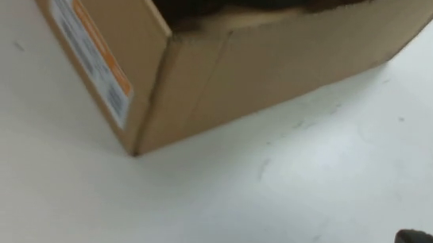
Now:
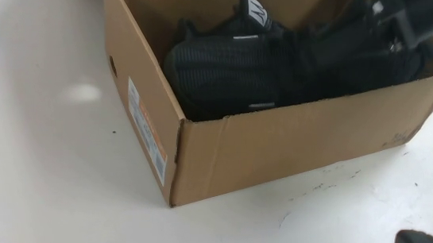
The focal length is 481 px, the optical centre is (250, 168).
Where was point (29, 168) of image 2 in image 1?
out of view
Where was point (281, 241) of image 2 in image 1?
[261, 197]
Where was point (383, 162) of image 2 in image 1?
[365, 92]
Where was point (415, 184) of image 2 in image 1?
[400, 119]
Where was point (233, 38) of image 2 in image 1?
out of view
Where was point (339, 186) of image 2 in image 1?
[321, 123]
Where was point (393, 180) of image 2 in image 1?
[377, 114]
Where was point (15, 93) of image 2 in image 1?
out of view
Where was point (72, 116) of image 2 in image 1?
out of view
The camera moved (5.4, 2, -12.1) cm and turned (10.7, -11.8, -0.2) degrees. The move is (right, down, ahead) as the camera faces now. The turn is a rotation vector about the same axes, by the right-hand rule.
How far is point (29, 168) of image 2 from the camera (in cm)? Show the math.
Same point in image 1: out of view, so can't triangulate
Depth ≈ 46.7 cm
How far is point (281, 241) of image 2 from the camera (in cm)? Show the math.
Same point in image 1: (261, 197)
Lens distortion: small
Corrected for the turn = (261, 197) rotated by (-10.7, 11.8, 0.2) degrees = (364, 292)
Shift in x = 364 - 281 = 83 px
Pixels from centre = 364 - 250 = 114 px
Depth = (focal length · move right - pixels from centre · move ahead) / shift = (481 · 5.4 - 114 · (-12.1)) / 83 = (2597.4 - (-1379.4)) / 83 = 3976.8 / 83 = 47.9 cm
